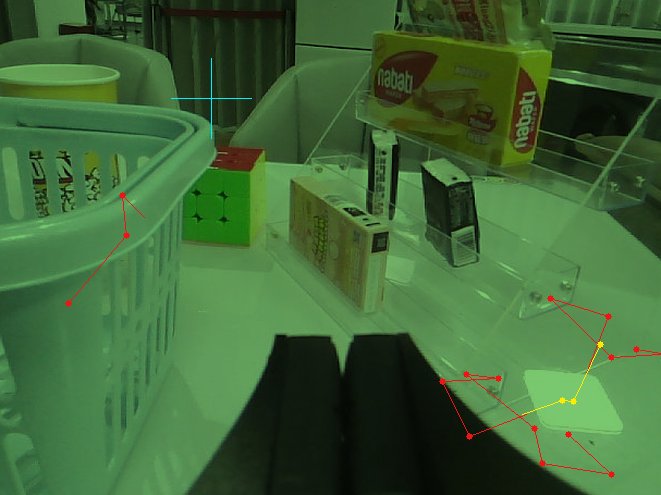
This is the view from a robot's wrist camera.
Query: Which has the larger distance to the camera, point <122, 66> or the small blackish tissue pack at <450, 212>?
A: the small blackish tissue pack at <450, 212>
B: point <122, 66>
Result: B
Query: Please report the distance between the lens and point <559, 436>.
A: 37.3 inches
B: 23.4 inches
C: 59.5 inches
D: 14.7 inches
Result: D
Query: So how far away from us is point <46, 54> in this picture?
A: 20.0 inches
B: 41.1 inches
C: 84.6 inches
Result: B
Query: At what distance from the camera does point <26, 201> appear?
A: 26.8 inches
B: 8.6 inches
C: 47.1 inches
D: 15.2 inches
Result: D
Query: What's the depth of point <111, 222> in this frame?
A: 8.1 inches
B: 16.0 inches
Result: A
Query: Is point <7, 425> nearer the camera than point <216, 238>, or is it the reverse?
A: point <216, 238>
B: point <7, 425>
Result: B
